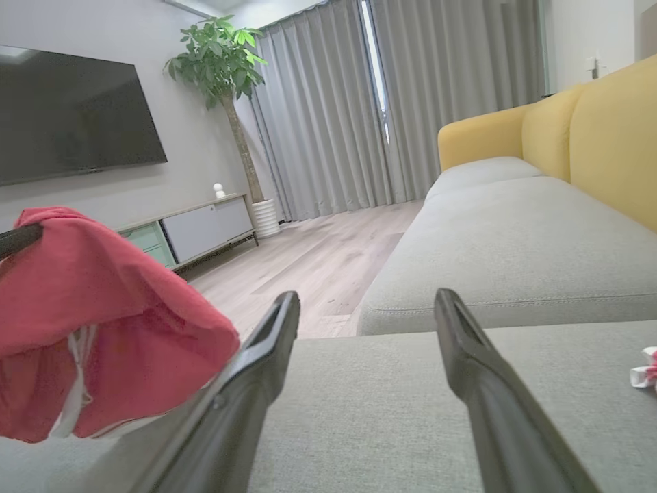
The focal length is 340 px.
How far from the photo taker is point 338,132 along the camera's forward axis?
3.76 metres

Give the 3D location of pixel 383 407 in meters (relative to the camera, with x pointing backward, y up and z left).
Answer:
(-0.277, -0.138, -0.047)

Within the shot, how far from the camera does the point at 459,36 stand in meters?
3.08

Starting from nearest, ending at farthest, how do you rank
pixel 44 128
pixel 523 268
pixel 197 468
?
1. pixel 197 468
2. pixel 523 268
3. pixel 44 128

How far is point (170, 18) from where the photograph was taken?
10.354 feet

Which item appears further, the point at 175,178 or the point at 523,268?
the point at 175,178

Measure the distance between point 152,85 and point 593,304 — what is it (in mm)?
3329

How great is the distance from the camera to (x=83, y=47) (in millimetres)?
2447

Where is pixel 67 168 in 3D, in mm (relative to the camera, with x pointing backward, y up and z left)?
(-2168, 459, 1550)

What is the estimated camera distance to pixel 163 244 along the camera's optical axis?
2.35 m

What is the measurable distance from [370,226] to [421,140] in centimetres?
123.8

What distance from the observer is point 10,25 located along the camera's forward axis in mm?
2076

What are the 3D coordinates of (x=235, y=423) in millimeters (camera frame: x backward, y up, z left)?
(-68, -36, 19)

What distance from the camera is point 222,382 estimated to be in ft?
0.25

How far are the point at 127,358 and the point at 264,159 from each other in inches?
158.16

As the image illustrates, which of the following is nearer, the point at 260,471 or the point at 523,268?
the point at 260,471

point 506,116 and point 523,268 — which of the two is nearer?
point 523,268

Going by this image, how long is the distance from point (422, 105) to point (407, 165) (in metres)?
0.58

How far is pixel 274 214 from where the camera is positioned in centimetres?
354.2

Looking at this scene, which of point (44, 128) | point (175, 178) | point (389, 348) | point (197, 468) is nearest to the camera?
point (197, 468)

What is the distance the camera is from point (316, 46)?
141.80 inches

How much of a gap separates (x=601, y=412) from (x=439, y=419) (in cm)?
11.5

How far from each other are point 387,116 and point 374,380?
3.56 m
